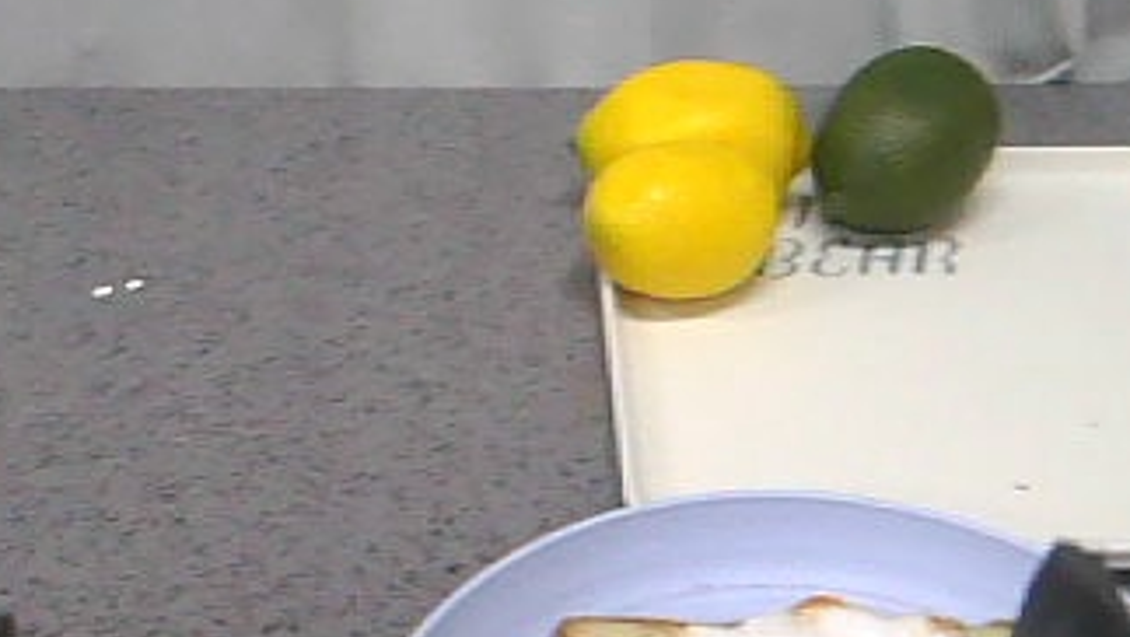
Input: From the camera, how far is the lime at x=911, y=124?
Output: 25.4in
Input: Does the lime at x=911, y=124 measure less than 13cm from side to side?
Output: yes
